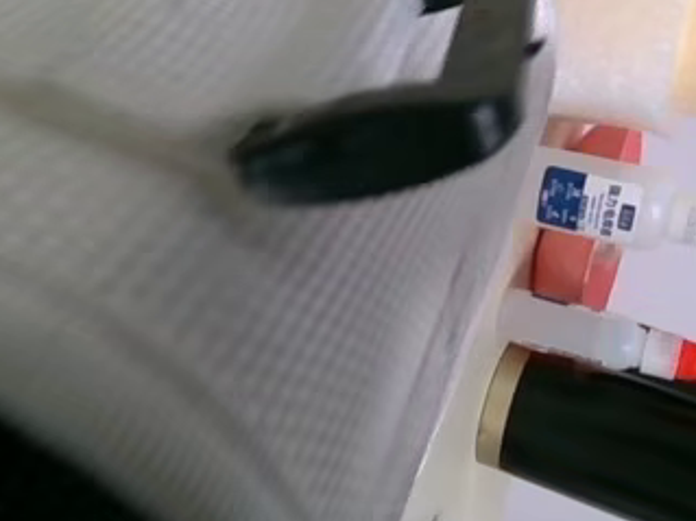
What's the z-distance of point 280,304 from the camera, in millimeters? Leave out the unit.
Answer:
62
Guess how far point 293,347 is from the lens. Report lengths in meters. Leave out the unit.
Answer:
0.062
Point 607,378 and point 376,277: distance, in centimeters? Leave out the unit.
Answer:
36.5
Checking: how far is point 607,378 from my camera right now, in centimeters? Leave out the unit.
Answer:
41.1
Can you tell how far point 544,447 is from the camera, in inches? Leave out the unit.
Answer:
16.4
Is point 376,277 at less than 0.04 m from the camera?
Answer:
no
